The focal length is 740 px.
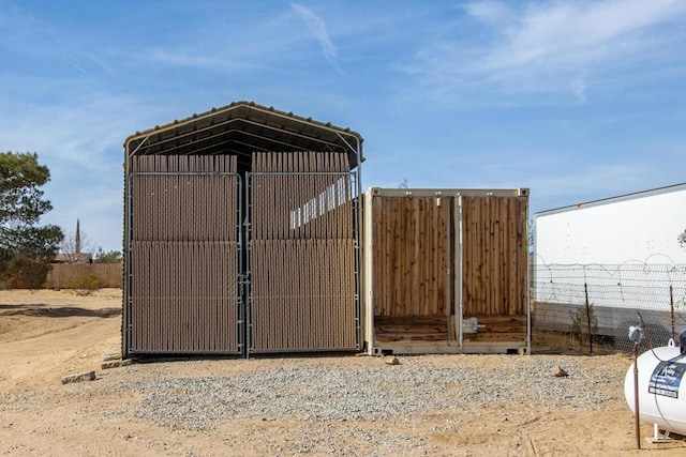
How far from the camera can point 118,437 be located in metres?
8.01

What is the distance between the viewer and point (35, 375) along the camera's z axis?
14453 millimetres

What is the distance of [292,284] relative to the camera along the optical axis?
569 inches

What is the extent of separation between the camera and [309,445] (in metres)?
7.58

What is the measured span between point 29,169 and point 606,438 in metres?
26.8

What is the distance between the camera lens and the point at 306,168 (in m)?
14.7

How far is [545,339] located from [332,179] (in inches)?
255

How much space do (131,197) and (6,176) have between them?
57.0 ft

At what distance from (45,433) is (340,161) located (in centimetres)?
826

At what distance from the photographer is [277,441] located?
25.5ft

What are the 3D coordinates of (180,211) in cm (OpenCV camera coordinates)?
(-319, -34, 1446)

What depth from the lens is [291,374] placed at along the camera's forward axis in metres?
11.9

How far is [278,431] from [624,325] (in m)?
8.91

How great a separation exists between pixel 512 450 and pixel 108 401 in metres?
5.62

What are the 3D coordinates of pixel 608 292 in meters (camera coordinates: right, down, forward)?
(5.37, 1.30, 14.89)

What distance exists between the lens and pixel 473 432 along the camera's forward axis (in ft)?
26.7

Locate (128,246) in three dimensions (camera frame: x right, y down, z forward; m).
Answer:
(-4.17, 0.35, 14.29)

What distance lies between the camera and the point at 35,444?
25.3 ft
